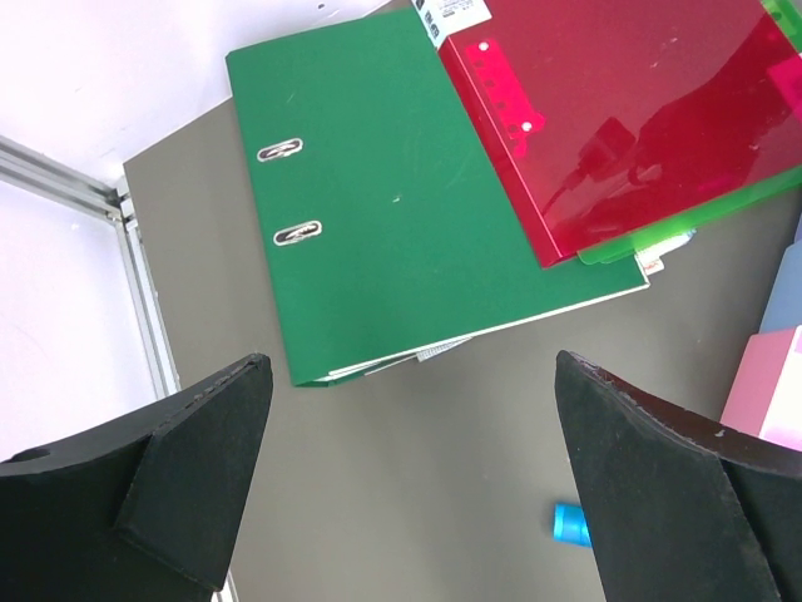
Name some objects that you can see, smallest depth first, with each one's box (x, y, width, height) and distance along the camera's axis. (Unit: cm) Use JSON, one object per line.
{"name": "pink box", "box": [721, 326, 81, 126], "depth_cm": 29.1}
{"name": "green plastic folder", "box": [579, 0, 223, 265], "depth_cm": 36.9}
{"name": "red plastic folder", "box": [440, 0, 362, 266], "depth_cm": 38.7}
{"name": "green plastic folder", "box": [228, 9, 420, 376], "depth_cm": 38.8}

